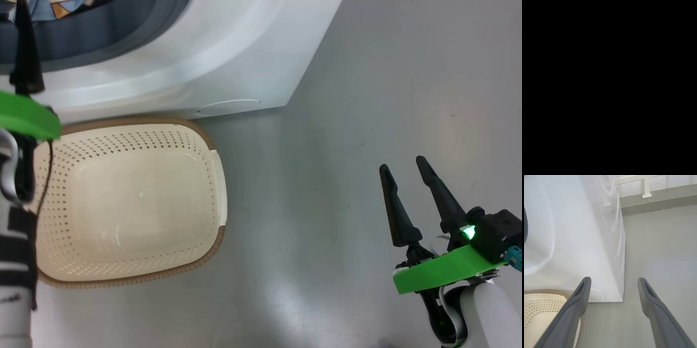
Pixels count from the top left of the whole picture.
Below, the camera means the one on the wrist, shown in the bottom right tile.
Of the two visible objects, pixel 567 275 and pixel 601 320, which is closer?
pixel 567 275

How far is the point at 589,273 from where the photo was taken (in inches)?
12.31

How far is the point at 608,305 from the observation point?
450 millimetres

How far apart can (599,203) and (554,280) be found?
10.20 inches

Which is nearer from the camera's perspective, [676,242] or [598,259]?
[598,259]

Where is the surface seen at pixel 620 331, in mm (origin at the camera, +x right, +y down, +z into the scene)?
(32, 228, 378)

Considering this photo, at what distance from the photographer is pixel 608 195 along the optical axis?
0.955 feet

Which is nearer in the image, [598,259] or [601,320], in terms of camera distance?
[598,259]

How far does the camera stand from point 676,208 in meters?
0.80

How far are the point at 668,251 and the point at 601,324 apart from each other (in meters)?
0.43

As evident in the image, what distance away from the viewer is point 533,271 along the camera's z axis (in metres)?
0.34

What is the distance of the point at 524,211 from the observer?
221 mm

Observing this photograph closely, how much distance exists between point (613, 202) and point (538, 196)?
8.54 inches

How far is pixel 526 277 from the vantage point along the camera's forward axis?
361mm

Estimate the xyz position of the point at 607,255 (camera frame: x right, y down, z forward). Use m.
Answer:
(-0.007, -0.013, 0.260)

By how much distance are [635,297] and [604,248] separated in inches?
11.02

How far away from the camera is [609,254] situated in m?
0.27
